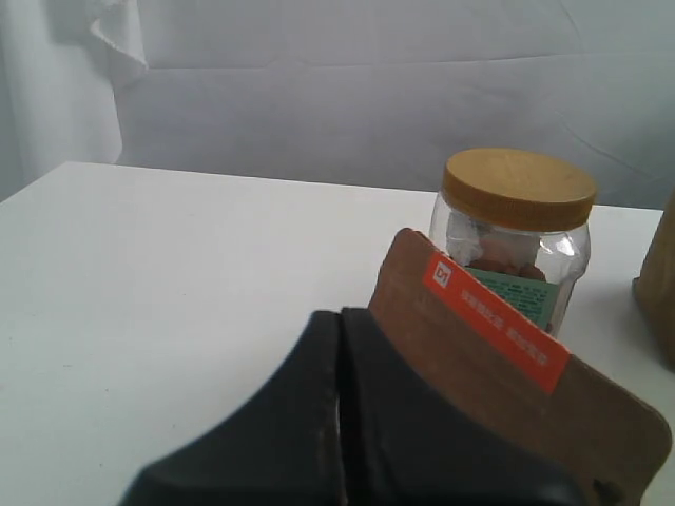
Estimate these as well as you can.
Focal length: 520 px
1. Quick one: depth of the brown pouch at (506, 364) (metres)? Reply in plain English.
The distance between the camera and the brown pouch at (506, 364) comes out to 0.241 metres.
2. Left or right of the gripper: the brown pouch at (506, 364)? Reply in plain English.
The brown pouch at (506, 364) is positioned to the gripper's right.
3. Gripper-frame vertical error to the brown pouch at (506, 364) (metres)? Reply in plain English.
In gripper coordinates, the vertical correction needed to align with the brown pouch at (506, 364) is 0.071 metres down.
